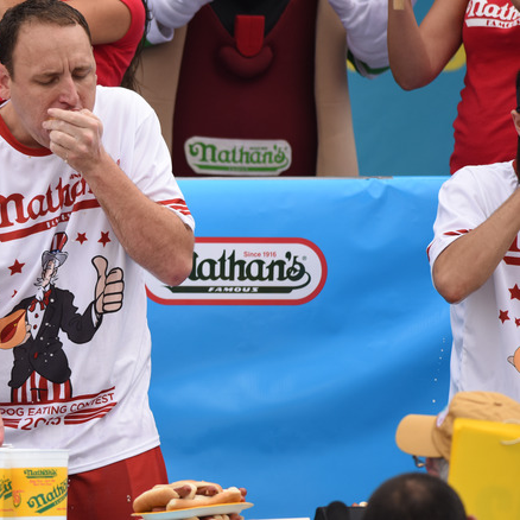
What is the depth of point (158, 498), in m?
12.11
